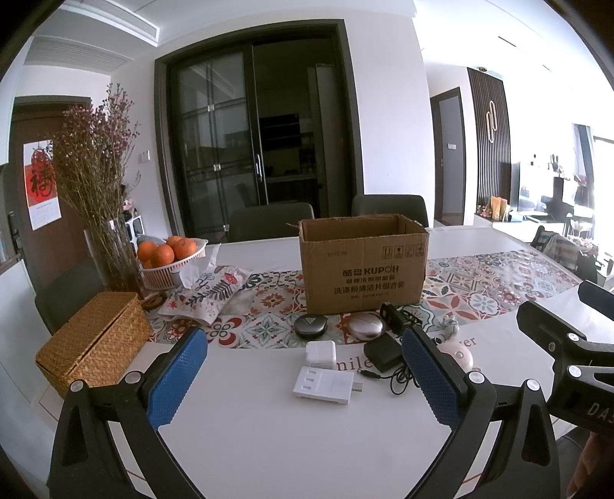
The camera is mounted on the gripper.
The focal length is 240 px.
pos of the white USB hub relative to cam, x forward, y left, z up, in centimeters
27.0, -2.5, -16.5
The camera defines the axes x forward, y left, z up. What's the position of the fabric pouch relative to it in centimeters?
44.8, 18.8, -7.1
